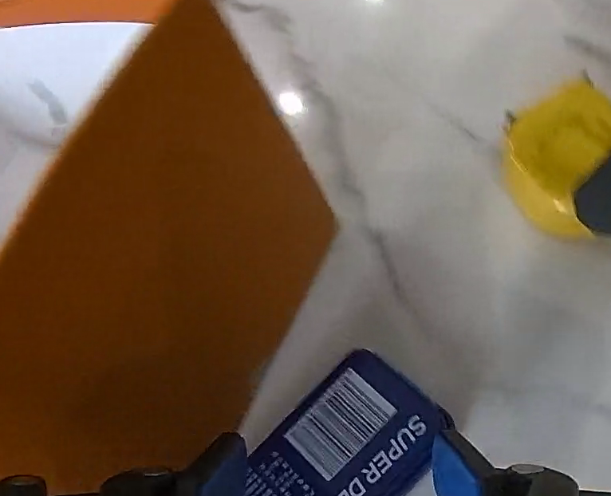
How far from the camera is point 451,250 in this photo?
202mm

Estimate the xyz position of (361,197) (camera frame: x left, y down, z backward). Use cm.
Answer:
(-2.1, -1.9, -22.5)

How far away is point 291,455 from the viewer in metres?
0.17

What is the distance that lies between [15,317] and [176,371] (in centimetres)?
5.9

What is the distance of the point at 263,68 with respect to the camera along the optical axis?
279 mm

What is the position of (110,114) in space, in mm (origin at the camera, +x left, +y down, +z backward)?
(40, -28, -118)

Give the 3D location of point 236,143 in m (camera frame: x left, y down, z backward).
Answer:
(0.018, -0.028, -0.157)

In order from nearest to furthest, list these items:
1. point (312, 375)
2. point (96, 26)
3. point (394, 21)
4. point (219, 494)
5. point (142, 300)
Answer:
point (219, 494), point (142, 300), point (96, 26), point (312, 375), point (394, 21)

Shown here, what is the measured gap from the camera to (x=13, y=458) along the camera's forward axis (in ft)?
0.38

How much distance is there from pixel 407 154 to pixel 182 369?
0.12 m

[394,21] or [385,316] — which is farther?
[394,21]

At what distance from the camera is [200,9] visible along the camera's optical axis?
131 millimetres

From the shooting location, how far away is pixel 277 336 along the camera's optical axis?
0.661 feet

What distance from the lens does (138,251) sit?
0.443 ft

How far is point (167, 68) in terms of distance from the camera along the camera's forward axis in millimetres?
128

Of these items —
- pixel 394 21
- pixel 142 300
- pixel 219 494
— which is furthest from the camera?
pixel 394 21

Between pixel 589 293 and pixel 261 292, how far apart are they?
0.349ft

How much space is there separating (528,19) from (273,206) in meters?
0.15

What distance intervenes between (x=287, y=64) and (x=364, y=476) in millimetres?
191

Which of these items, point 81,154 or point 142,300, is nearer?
point 81,154

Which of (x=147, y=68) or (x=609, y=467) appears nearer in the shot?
(x=147, y=68)

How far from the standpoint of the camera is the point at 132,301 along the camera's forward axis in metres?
0.14

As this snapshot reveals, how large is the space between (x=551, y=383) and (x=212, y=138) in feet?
0.40
